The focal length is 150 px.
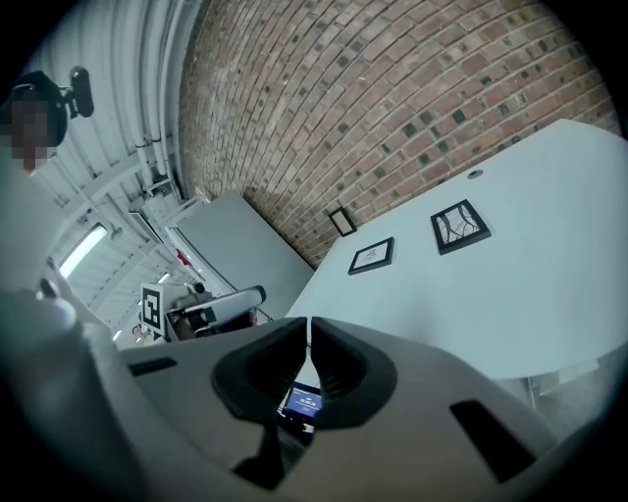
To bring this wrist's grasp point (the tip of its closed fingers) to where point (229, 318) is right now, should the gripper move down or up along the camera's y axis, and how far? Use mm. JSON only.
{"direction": "down", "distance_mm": 36}

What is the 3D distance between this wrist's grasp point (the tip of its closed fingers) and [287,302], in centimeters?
93.4

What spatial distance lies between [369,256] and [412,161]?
407mm

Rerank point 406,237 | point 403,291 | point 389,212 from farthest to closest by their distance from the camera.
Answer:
1. point 389,212
2. point 406,237
3. point 403,291

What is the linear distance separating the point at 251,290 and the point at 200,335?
0.101m

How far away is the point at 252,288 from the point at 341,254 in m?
0.548

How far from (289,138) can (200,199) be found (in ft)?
4.248

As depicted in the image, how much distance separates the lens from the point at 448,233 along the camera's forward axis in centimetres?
26.6

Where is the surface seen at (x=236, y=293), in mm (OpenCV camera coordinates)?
(-92, 57, 165)

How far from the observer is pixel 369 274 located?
41.6 centimetres

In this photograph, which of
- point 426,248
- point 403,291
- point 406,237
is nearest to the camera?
point 403,291

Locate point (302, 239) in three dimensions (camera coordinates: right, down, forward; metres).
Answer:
(-0.071, -0.058, 1.110)

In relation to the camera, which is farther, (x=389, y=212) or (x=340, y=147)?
(x=389, y=212)

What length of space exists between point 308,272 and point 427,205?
89.9 cm

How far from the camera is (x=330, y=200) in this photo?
30.32 inches

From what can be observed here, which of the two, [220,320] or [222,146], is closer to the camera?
[220,320]

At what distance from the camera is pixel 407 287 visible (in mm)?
278

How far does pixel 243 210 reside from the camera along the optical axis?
99.9 centimetres

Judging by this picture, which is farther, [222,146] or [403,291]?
[222,146]

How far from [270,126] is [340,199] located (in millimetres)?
533

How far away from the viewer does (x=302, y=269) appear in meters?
1.119

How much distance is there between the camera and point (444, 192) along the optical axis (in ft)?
1.255

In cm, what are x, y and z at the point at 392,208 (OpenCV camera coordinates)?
(36.8, -18.0, 62.3)

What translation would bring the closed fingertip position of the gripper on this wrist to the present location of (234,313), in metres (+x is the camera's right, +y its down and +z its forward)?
(-0.090, 0.029, 0.056)

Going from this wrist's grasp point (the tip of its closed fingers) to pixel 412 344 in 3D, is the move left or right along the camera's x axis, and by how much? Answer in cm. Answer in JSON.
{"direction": "right", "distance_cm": 5.6}

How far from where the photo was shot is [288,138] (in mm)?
633

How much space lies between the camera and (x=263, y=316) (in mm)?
851
